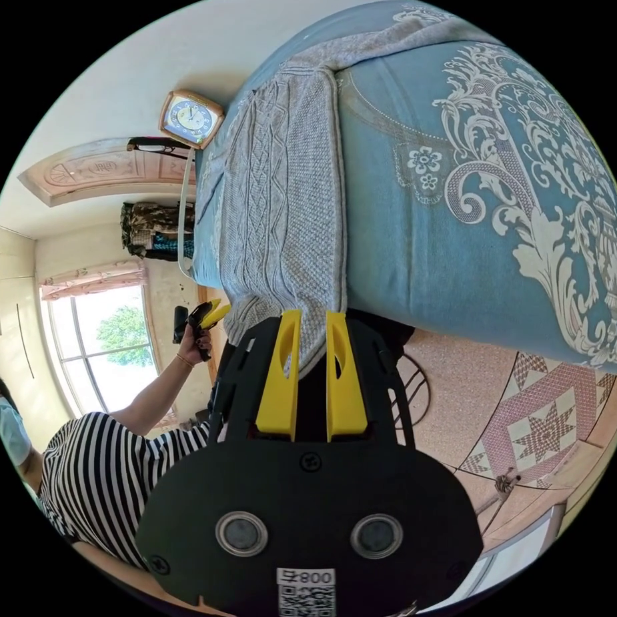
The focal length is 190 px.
How far is it from pixel (193,291) over to pixel (295,182) (mm)?
2790
Am I right that pixel (419,405) is closer to the camera than pixel (320,183), or not? Yes or no?
no
Compute the norm of the vector from pixel (320,183) to pixel (419,405). Use mm.
841
how much further is pixel (193,291) than pixel (429,320) from the cam
Use mm.
2310
Work out how far pixel (295,182) is from the camera's viewpoint. Use mm.
269
